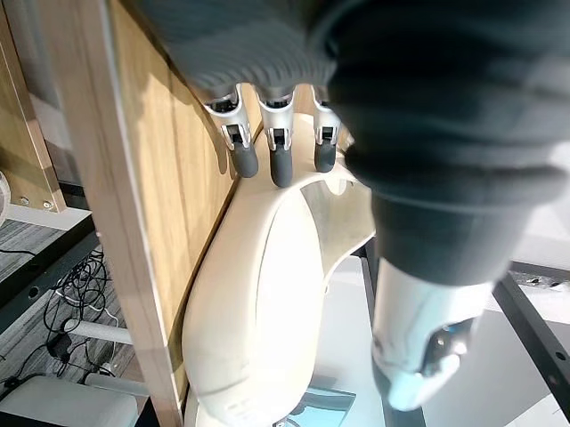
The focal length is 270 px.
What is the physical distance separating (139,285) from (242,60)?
6.2 cm

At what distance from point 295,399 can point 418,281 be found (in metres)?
0.105

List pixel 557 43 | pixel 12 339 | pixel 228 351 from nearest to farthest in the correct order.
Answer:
pixel 557 43, pixel 228 351, pixel 12 339

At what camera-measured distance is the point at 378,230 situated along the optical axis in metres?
0.067

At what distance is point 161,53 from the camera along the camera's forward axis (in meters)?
0.061

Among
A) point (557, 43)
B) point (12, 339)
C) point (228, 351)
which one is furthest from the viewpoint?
point (12, 339)

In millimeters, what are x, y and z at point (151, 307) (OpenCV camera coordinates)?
(-40, 25, 76)

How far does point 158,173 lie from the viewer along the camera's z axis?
0.064m

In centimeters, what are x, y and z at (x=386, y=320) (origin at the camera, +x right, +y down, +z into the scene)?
(2.7, 2.9, 7.7)

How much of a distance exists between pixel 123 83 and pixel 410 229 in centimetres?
6.3

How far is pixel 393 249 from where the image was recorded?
0.211 feet

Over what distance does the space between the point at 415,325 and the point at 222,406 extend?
82 millimetres

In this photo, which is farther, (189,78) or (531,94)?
(189,78)

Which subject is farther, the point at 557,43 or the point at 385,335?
the point at 385,335

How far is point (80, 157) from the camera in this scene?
5.5 centimetres

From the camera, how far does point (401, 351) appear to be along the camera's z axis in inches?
3.07

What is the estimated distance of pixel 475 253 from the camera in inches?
2.19

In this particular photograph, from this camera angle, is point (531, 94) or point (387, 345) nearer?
point (531, 94)

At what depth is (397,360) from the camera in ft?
0.264

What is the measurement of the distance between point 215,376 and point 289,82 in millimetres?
100

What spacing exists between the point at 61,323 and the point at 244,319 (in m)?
1.299

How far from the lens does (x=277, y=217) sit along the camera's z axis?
0.415ft

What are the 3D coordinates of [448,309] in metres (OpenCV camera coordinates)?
(0.037, 0.021, 0.064)
